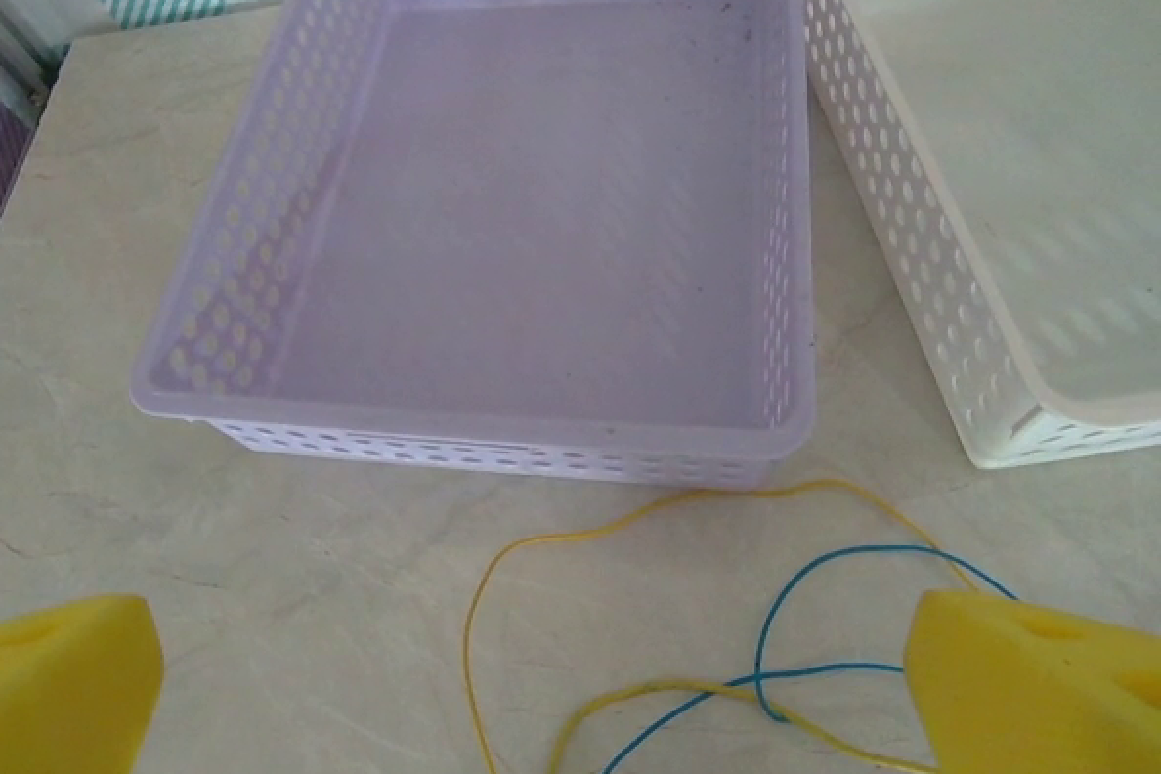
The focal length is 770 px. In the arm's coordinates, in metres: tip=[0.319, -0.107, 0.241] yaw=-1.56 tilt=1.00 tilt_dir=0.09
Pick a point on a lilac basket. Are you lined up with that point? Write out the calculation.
Lilac basket: at (503, 229)
Spot straight below the gripper: (611, 749)
Gap right in the picture ≈ -0.040 m
Gap up in the picture ≈ 0.241 m
Picture right, in the arm's axes = (cos(yaw), sin(yaw)) = (cos(-1.56), sin(-1.56)) = (0.011, -1.000)
Picture up, in the arm's axes = (-sin(yaw), cos(yaw)) = (1.000, 0.011)
Move = gap right × picture right + gap up × picture up = -0.040 × (0.011, -1.000) + 0.241 × (1.000, 0.011) = (0.241, 0.043) m
Goal = tip + move = (0.319, -0.107) + (0.241, 0.043) = (0.560, -0.064) m
Distance to move = √(0.241² + 0.043²) = 0.245 m
Lined up (within 0.02 m)? 0.245 ≥ 0.02, so no
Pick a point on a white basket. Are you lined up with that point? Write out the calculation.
White basket: at (986, 30)
Spot straight below the gripper: (611, 749)
Gap right in the picture ≈ 0.225 m
Gap up in the picture ≈ 0.336 m
Picture right, in the arm's axes = (cos(yaw), sin(yaw)) = (cos(-1.56), sin(-1.56)) = (0.011, -1.000)
Picture up, in the arm's axes = (-sin(yaw), cos(yaw)) = (1.000, 0.011)
Move = gap right × picture right + gap up × picture up = 0.225 × (0.011, -1.000) + 0.336 × (1.000, 0.011) = (0.338, -0.221) m
Goal = tip + move = (0.319, -0.107) + (0.338, -0.221) = (0.657, -0.328) m
Distance to move = √(0.338² + (-0.221)²) = 0.404 m
Lined up (within 0.02 m)? 0.404 ≥ 0.02, so no
